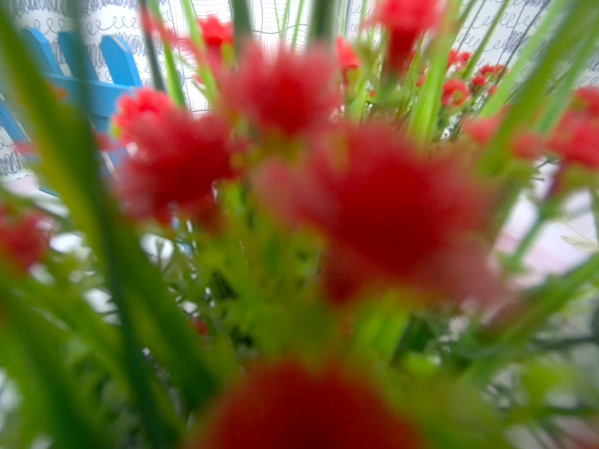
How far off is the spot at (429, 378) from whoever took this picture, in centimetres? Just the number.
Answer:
7.0
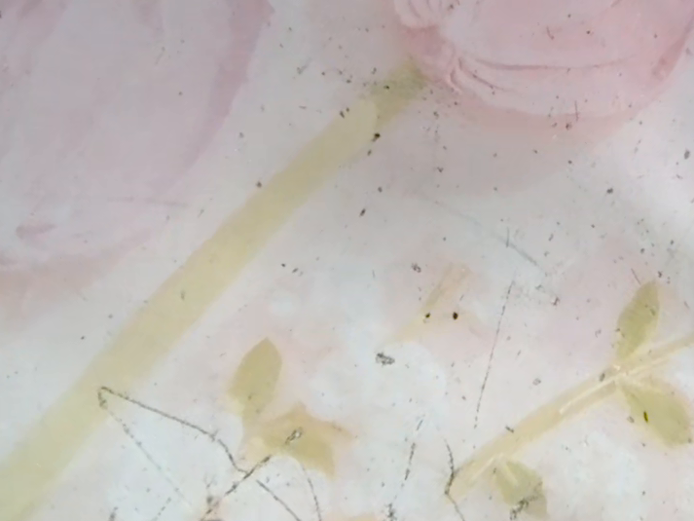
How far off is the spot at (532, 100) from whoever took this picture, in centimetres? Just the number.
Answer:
19.2
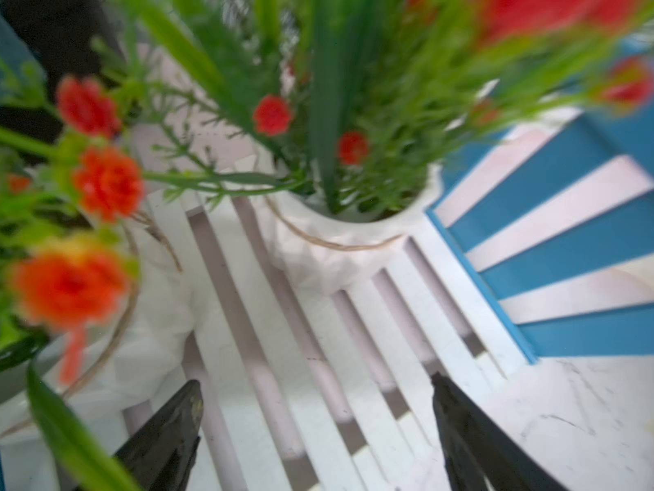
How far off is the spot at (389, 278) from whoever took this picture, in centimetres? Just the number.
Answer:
18.7
